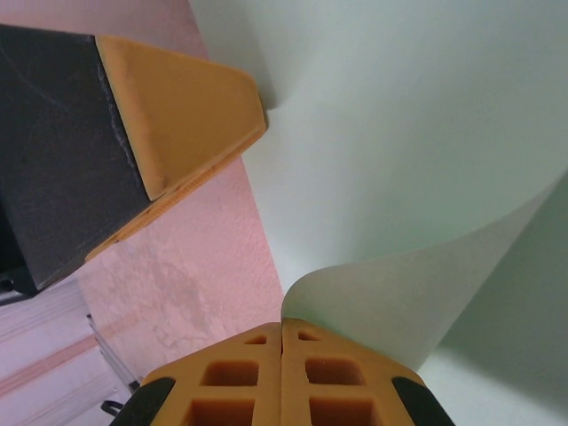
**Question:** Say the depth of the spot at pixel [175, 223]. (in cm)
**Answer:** 18.5

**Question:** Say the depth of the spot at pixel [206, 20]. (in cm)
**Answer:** 11.1

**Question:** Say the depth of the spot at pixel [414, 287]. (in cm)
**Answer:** 7.6

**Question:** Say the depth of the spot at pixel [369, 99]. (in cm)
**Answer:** 7.9

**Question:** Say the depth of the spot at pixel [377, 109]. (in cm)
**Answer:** 7.9

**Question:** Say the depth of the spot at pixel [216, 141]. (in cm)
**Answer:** 8.5

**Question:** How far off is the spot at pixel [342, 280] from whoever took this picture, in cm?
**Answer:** 8.5

